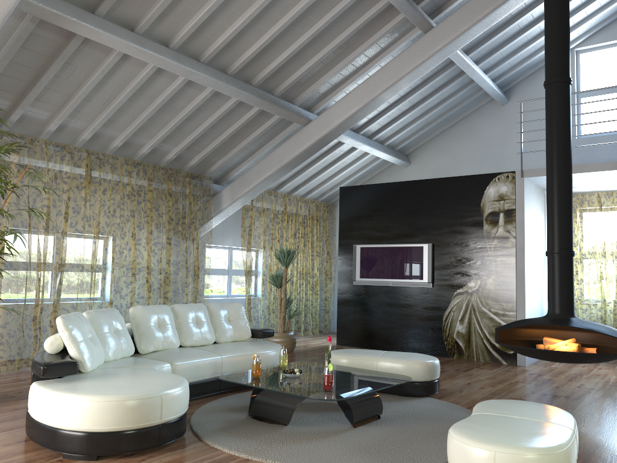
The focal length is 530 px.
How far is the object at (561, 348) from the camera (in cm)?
488.6
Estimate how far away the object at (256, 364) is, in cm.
416.3
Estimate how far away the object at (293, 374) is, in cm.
425.6
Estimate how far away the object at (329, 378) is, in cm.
375.7
